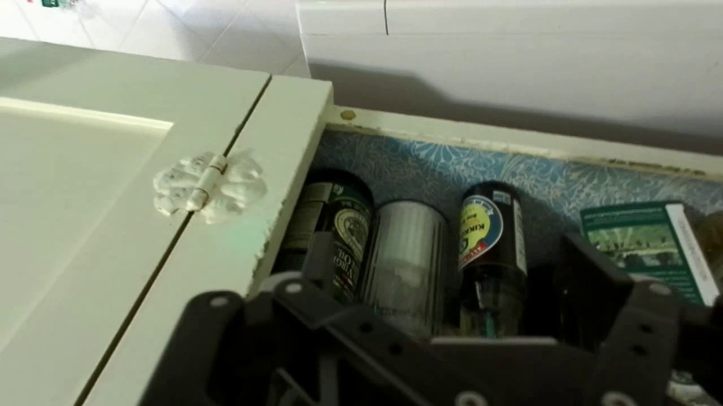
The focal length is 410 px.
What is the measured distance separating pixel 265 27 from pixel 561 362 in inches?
27.29

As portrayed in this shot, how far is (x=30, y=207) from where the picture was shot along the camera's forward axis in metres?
0.229

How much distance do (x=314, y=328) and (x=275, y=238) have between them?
135 mm

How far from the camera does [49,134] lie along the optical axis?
269mm

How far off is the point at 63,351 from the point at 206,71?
0.695 ft

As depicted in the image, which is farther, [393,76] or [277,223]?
[393,76]

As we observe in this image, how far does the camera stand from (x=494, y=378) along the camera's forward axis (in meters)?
0.085

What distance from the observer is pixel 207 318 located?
10.1cm

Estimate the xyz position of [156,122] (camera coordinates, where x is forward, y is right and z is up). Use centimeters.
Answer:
(27.3, -13.6, 5.5)

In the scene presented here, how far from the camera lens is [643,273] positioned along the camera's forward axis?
280 millimetres

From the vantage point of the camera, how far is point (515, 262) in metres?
0.276

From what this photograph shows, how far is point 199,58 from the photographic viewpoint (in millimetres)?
739

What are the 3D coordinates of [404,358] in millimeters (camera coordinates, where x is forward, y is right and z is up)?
(81, 8, -30)

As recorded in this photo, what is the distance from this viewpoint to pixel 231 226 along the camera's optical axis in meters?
0.219

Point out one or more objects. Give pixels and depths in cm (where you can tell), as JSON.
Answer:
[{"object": "clear container", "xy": [406, 253]}, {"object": "soy-sauce bottle", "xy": [492, 248], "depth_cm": 28.4}, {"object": "green box", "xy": [644, 236], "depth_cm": 29.8}]

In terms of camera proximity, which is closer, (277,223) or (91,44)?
(277,223)

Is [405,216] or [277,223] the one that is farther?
[405,216]

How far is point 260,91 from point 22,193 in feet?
0.506
